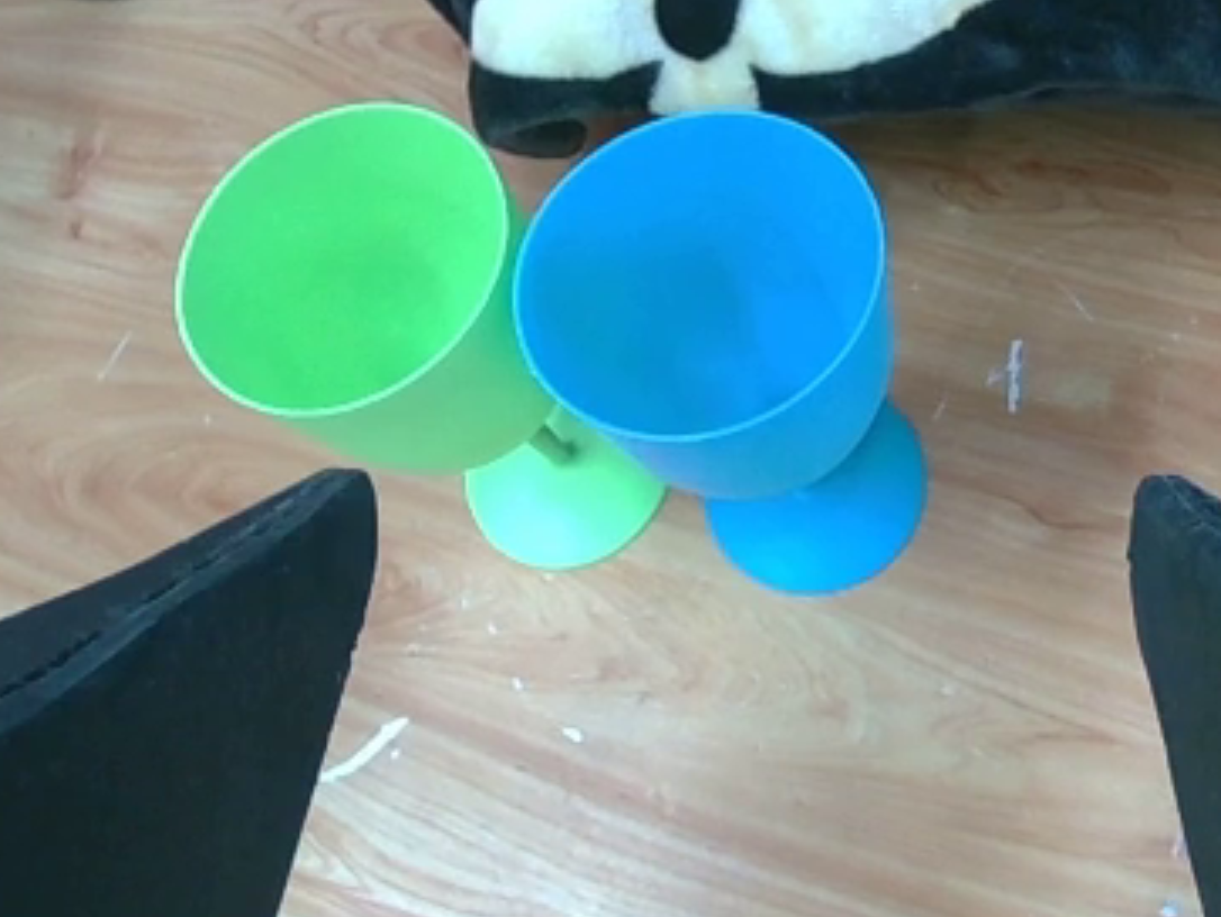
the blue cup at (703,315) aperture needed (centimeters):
7.9
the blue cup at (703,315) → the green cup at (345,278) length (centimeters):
10.0
